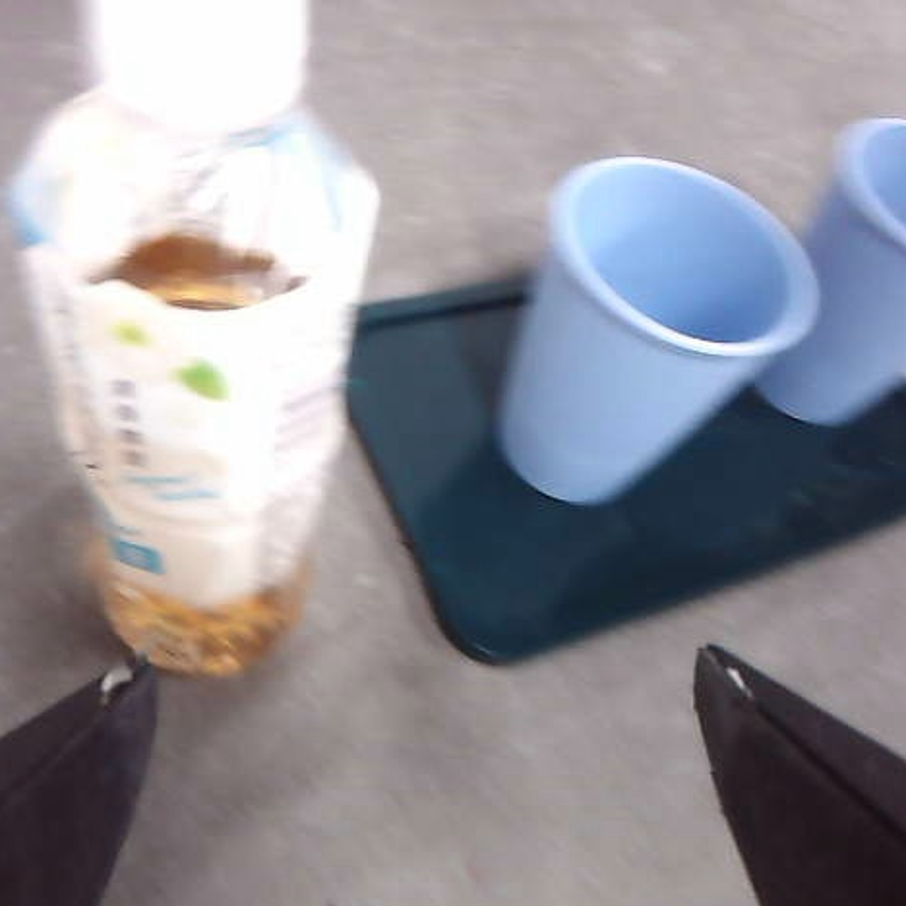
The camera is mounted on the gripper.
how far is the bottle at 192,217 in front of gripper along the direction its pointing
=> 0.045 meters
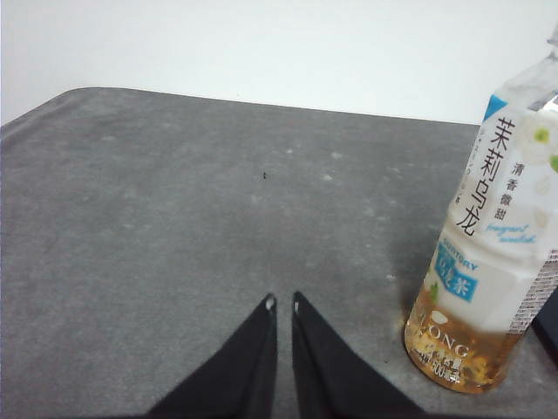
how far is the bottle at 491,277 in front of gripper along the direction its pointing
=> 0.071 meters
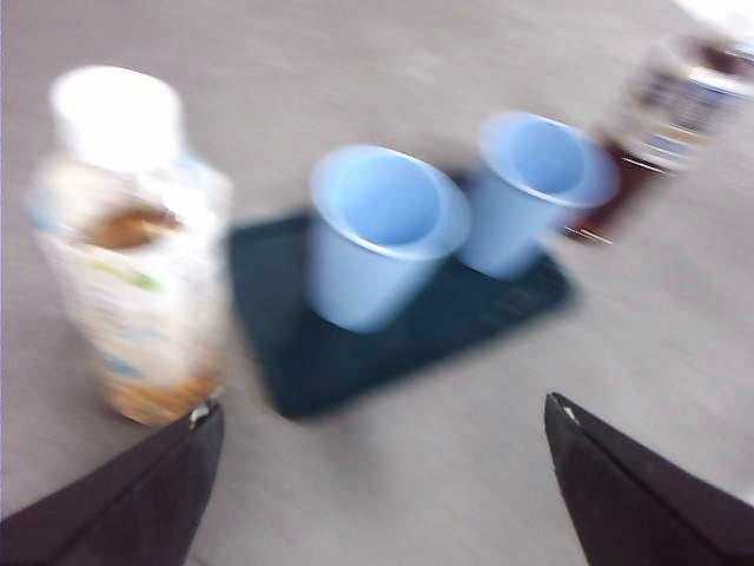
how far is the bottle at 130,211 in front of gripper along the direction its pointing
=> 0.078 meters
